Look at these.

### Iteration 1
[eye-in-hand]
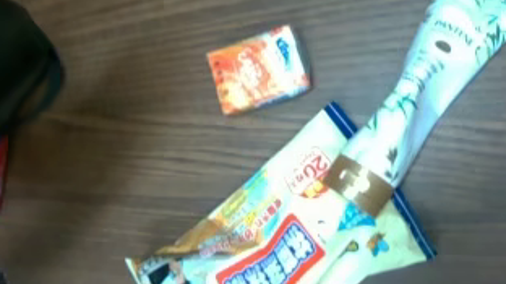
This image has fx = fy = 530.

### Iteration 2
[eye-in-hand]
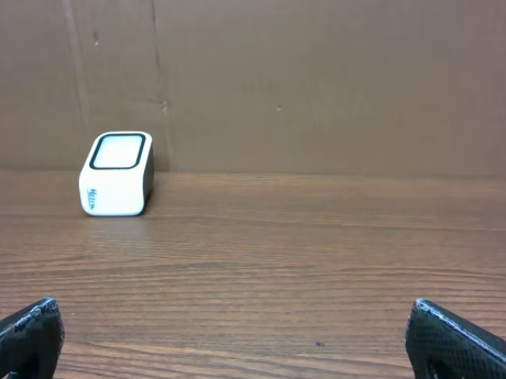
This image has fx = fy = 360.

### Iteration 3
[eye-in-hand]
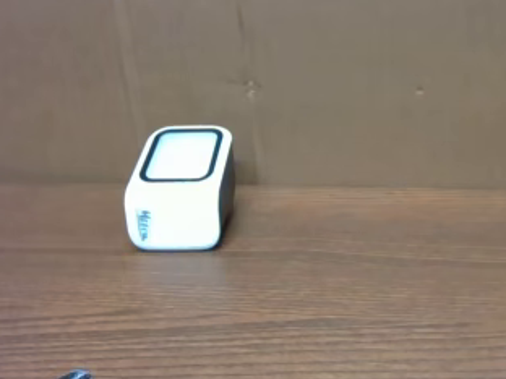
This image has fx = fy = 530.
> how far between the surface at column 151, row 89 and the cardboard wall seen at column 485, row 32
382 mm
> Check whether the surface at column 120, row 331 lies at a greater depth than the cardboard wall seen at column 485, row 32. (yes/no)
no
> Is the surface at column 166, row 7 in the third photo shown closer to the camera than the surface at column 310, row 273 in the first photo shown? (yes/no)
no
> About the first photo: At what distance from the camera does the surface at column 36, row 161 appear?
506 mm
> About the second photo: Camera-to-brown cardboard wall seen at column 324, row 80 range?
567 mm
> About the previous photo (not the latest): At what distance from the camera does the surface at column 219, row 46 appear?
551 mm
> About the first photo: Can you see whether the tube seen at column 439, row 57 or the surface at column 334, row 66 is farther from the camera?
the surface at column 334, row 66
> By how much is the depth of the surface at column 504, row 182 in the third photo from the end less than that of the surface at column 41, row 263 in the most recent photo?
144 mm
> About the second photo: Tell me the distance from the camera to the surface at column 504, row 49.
539 mm
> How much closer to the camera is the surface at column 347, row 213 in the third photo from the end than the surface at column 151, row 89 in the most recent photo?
255 mm
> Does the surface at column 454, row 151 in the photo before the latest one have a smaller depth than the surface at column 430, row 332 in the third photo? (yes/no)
no
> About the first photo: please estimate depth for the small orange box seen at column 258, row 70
417 mm
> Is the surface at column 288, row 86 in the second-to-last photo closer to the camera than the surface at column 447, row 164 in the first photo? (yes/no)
no
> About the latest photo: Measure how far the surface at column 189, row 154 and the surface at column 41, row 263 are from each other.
170 mm
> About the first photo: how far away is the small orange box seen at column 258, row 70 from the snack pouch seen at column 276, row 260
147 mm
